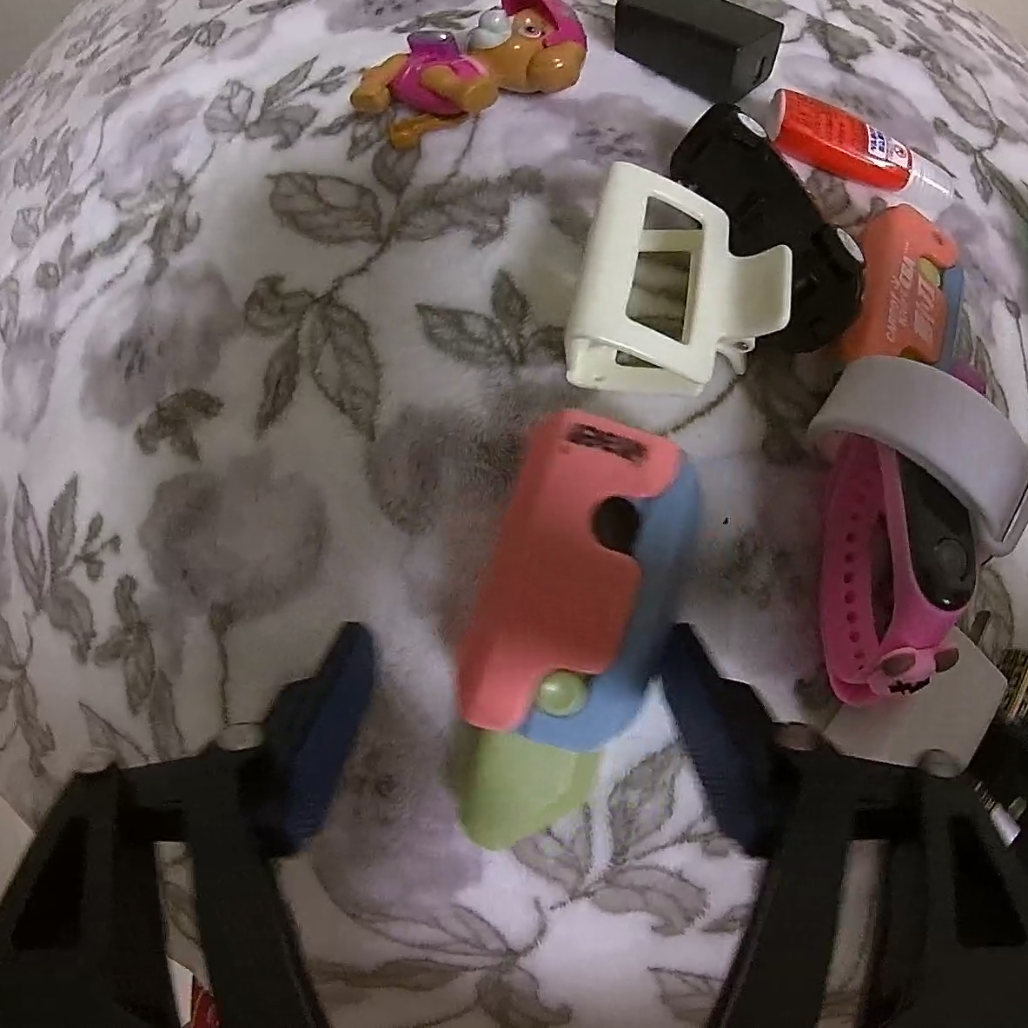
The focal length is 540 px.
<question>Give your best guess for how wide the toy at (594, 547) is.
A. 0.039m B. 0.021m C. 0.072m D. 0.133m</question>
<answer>A</answer>
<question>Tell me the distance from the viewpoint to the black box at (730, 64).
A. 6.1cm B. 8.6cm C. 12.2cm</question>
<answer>C</answer>
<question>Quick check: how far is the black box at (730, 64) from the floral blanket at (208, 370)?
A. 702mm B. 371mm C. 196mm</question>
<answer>C</answer>
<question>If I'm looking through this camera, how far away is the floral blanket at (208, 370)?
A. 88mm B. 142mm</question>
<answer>B</answer>
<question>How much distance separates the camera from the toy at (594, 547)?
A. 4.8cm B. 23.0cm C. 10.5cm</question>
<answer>C</answer>
